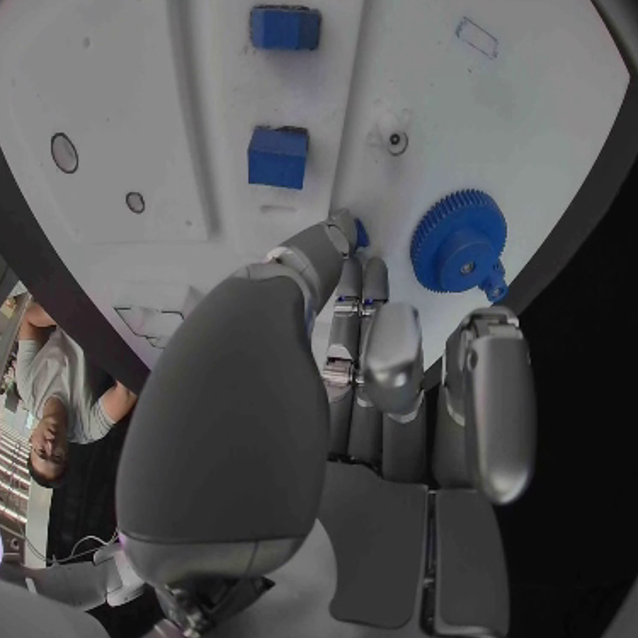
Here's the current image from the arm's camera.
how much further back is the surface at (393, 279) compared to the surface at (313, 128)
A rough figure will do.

Around 7cm deeper.

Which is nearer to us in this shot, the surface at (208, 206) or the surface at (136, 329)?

Going with the surface at (208, 206).

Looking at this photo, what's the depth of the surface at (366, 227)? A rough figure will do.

12cm, roughly.

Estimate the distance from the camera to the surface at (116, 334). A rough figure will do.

I'd estimate 21cm.

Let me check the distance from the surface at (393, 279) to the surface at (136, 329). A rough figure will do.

About 21cm.

